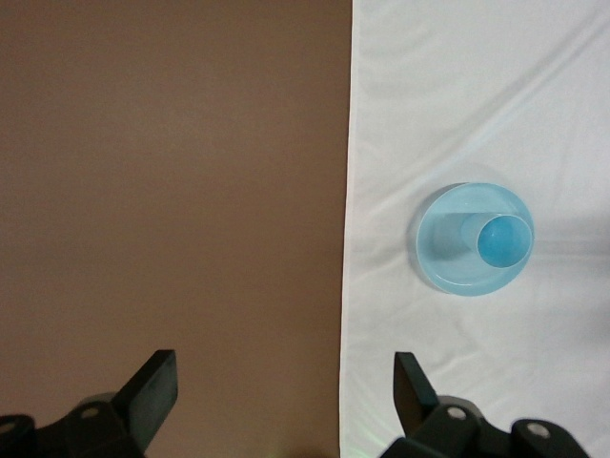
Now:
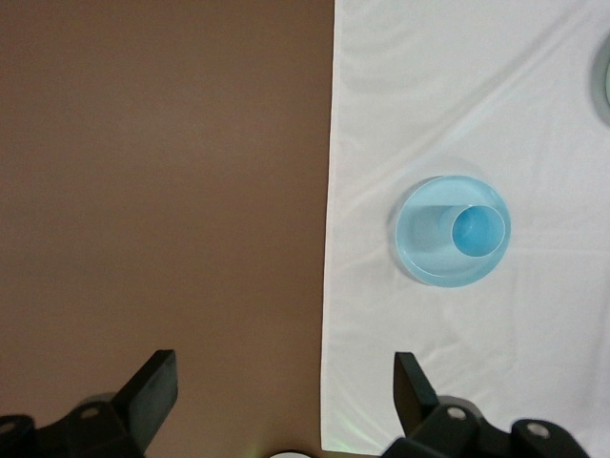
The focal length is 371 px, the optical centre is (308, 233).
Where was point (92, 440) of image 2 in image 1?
on the gripper
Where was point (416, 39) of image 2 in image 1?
[437, 41]
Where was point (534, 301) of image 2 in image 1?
[556, 307]
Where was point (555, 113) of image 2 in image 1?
[580, 116]
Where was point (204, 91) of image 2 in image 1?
[217, 97]
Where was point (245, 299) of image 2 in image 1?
[261, 310]
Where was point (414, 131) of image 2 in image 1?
[435, 136]
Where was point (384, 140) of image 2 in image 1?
[404, 147]
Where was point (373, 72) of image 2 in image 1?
[392, 77]
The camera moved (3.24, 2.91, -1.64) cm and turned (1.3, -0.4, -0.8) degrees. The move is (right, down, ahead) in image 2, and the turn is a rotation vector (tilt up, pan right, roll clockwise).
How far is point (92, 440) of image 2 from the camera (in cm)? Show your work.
Match in image 1: it moves with the camera, so can't triangulate
Depth ≈ 9.1 cm
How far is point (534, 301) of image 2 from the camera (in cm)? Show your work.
Match in image 1: (556, 307)
Lens distortion: small
With the camera's turn undone = (556, 307) rotated by (-1.3, 0.4, 0.8) degrees = (560, 320)
Shift in x = 560 - 534 = 26 px
Pixels from centre = 560 - 308 = 252 px
Depth = (focal length × move right - pixels from centre × move ahead) / shift = (371 × 3.24 - 252 × (-1.64)) / 26 = (1202.04 - (-413.28)) / 26 = 1615.32 / 26 = 62.1 cm
